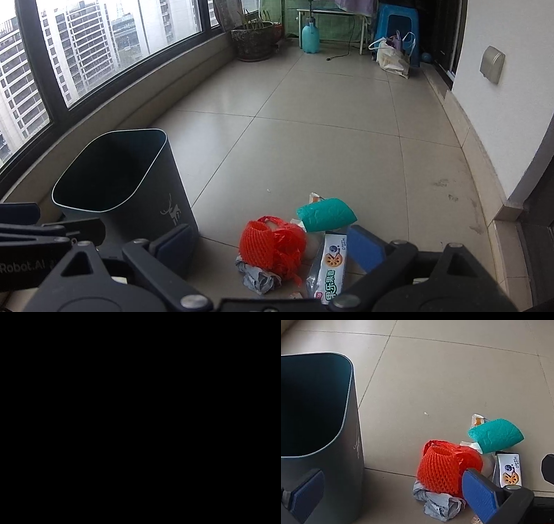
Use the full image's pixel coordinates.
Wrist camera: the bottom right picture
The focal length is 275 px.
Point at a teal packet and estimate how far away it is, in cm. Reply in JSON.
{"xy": [496, 435], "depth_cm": 61.6}
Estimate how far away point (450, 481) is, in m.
0.546
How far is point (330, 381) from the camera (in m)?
0.506
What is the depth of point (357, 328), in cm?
110.8
